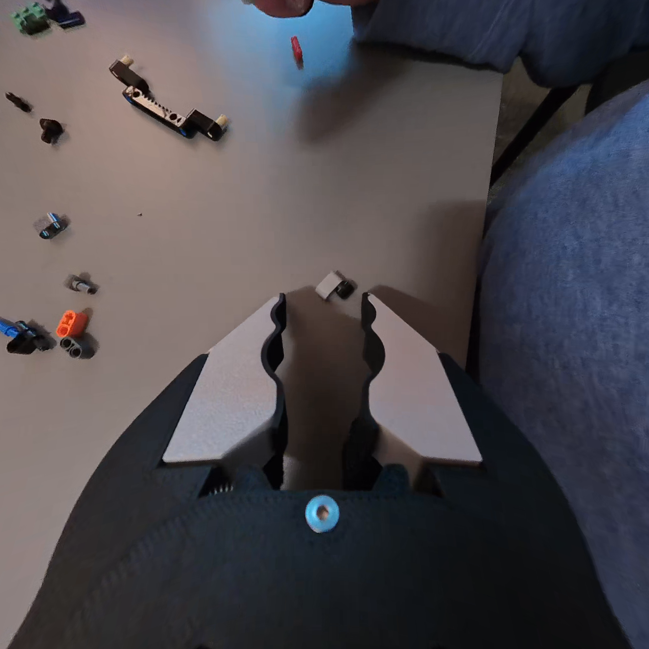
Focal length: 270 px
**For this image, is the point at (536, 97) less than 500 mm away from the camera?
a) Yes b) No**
b

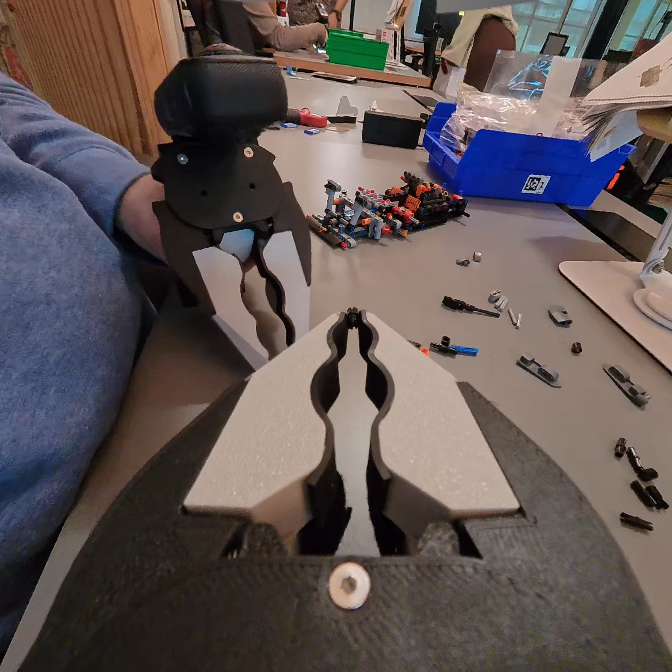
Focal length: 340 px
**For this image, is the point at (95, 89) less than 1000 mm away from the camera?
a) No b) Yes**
b

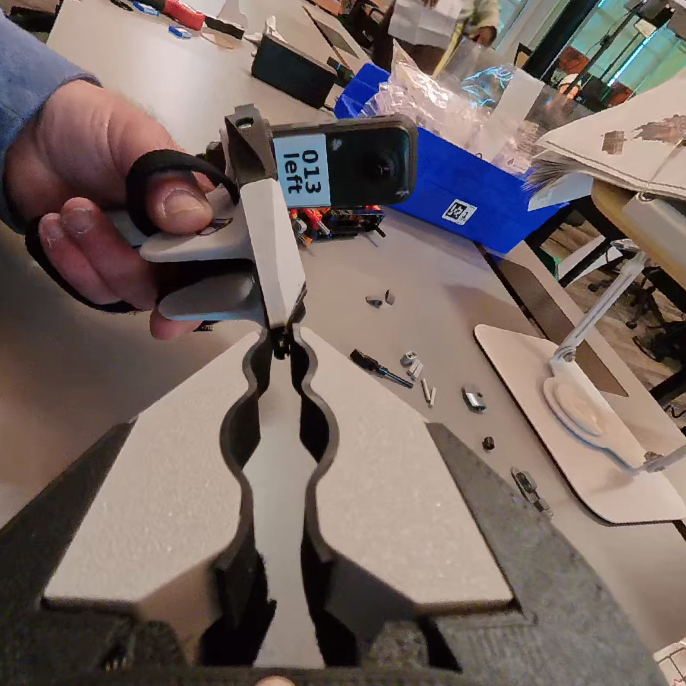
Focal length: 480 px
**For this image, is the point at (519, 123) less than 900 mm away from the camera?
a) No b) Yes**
b

